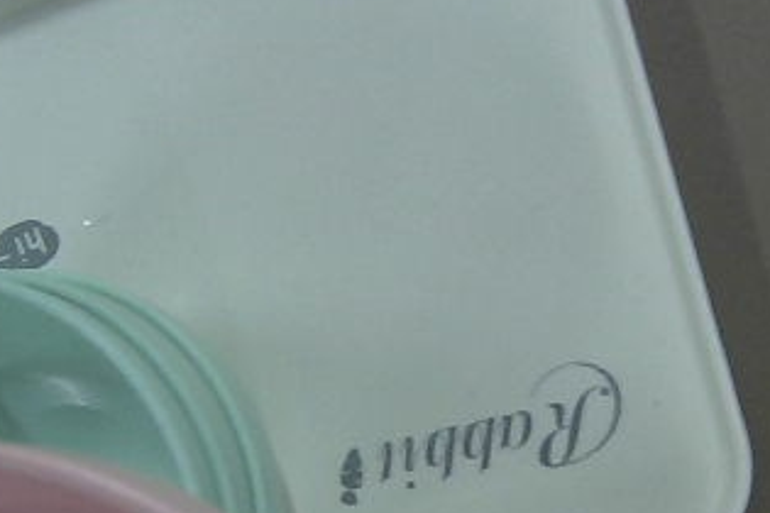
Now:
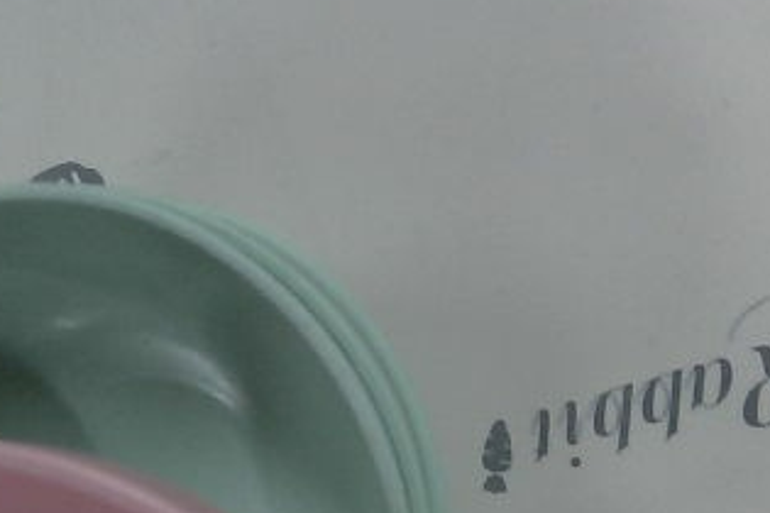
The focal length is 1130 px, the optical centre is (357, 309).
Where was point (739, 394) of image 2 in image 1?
[537, 440]
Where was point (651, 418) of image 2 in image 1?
[469, 455]
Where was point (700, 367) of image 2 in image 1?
[508, 417]
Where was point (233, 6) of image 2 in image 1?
[162, 101]
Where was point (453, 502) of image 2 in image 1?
[316, 509]
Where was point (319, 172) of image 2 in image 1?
[224, 241]
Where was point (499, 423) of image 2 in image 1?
[354, 451]
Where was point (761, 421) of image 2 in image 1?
[552, 462]
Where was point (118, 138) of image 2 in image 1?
[71, 203]
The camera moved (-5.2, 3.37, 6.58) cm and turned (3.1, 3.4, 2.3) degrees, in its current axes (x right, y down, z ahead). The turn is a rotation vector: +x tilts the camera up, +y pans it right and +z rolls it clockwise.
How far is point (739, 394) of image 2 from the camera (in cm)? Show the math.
Same point in image 1: (537, 440)
Lens distortion: small
With the camera's turn undone = (537, 440) rotated by (-3.1, -3.4, -2.3) degrees = (476, 495)
Shift in x = 476 − 739 = -263 px
Pixels from centre = 476 − 357 = 119 px
Depth = (focal length × move right − pixels from centre × move ahead) / shift = (1130 × (-5.2) − 119 × 6.58) / (-263) = (-5876 − 783.02) / (-263) = -6659.02 / (-263) = 25.3 cm
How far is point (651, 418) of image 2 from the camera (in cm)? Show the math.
Same point in image 1: (469, 455)
Lens distortion: small
With the camera's turn undone = (469, 455) rotated by (-3.1, -3.4, -2.3) degrees = (409, 514)
Shift in x = 409 − 651 = -242 px
Pixels from centre = 409 − 357 = 52 px
Depth = (focal length × move right − pixels from centre × move ahead) / shift = (1130 × (-5.2) − 52 × 6.58) / (-242) = (-5876 − 342.16) / (-242) = -6218.16 / (-242) = 25.7 cm
